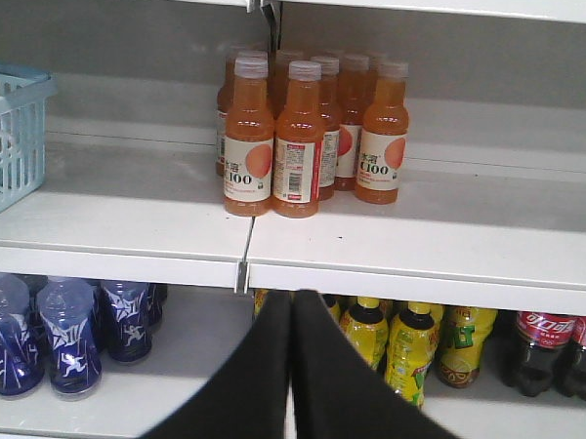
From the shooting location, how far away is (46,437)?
0.664 m

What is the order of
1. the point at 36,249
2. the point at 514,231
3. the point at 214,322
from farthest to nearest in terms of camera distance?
the point at 214,322
the point at 514,231
the point at 36,249

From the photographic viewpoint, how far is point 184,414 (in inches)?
2.68

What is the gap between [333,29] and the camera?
75.7 cm

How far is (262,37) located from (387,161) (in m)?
0.292

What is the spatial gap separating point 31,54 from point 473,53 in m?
0.706

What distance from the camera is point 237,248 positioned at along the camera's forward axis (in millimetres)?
564

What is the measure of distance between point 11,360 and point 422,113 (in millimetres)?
725

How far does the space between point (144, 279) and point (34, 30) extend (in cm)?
49.2

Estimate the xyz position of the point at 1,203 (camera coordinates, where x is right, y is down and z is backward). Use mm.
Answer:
(-355, -20, -592)

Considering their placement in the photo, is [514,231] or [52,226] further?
[514,231]

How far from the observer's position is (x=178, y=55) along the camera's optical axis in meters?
0.775

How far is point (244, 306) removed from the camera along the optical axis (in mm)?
943

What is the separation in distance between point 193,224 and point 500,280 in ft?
1.198

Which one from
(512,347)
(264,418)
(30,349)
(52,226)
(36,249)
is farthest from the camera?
(512,347)

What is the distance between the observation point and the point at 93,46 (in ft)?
2.534

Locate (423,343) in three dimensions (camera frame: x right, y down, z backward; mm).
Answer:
(175, 168, -660)

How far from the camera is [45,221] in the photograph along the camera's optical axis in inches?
22.99

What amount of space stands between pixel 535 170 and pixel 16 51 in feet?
2.903

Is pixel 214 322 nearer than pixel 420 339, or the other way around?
pixel 420 339

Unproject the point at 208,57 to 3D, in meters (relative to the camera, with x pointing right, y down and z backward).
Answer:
(-0.137, -0.263, -0.776)

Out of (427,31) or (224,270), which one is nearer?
(224,270)

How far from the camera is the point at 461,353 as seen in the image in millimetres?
760
